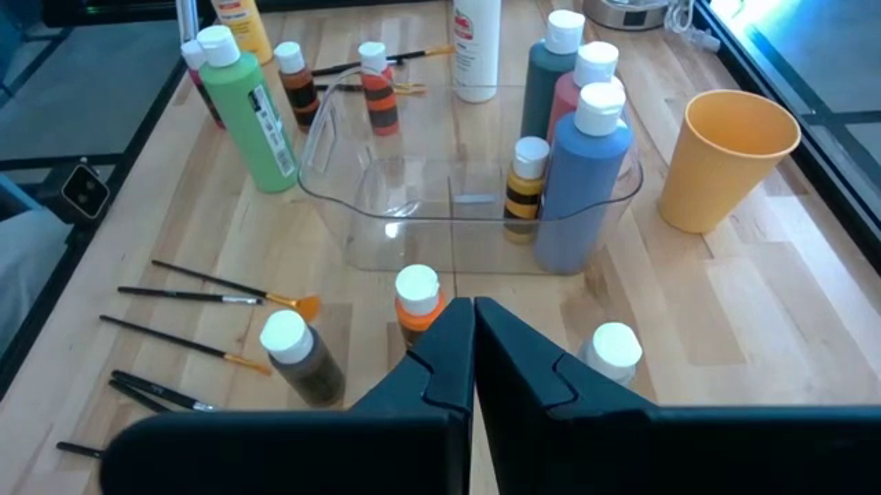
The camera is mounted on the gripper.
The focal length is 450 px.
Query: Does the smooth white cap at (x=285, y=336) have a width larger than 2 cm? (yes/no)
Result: yes
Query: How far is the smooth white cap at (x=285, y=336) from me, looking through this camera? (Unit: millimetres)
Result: It's roughly 262 mm from the lens.
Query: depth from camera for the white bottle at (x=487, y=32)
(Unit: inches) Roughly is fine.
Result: That's 19 in.
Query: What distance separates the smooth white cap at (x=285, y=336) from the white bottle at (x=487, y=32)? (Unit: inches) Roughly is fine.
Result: Somewhere around 15 in.
